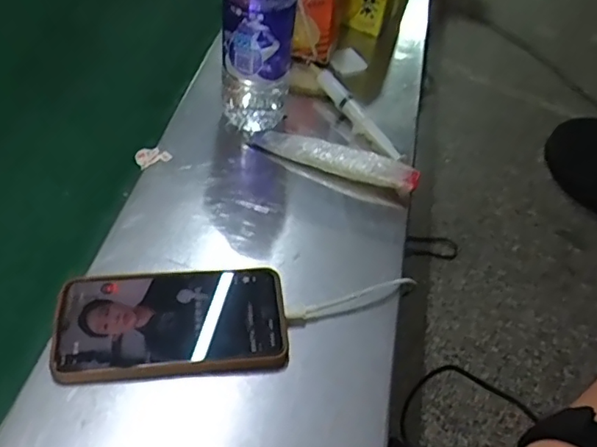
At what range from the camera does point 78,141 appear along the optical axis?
20.98 inches

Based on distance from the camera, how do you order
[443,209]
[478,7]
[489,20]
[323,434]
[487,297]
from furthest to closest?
1. [489,20]
2. [478,7]
3. [443,209]
4. [487,297]
5. [323,434]

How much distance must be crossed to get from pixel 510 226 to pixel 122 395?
1.251m

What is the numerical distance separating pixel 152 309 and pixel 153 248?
66mm

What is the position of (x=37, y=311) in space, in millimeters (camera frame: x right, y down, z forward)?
(-195, 65, 415)

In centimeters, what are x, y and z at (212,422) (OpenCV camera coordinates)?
(-5.7, 13.2, 37.0)

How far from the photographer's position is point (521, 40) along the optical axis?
86.99 inches

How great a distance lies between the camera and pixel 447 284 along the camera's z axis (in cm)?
130.3

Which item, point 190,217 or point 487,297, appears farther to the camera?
point 487,297

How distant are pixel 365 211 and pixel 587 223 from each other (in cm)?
111.4

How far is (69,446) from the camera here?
34.7 cm

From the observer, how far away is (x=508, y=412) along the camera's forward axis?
112.7cm

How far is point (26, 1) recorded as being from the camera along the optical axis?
0.694 metres

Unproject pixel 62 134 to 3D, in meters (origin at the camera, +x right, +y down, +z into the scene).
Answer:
(-0.227, -0.086, 0.538)

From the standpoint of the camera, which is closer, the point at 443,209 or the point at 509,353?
the point at 509,353

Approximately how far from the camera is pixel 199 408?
375 mm

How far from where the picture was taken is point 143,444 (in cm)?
35.7

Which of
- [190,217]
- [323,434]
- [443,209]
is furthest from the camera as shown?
[443,209]

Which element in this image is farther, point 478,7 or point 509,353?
point 478,7

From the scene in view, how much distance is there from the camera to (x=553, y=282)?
1322 millimetres

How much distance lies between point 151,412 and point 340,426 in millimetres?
125

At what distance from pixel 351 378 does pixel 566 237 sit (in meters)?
1.176

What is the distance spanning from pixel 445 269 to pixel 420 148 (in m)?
0.347
